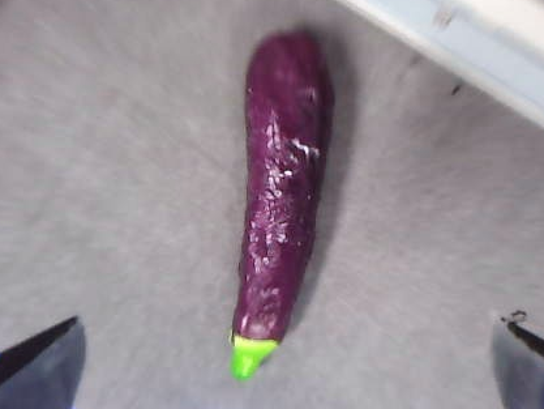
(1) my fingertips and the eggplant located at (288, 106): how far apart?
a: 4.1 centimetres
b: 15.7 centimetres
c: 6.4 centimetres
d: 10.0 centimetres
Solution: b
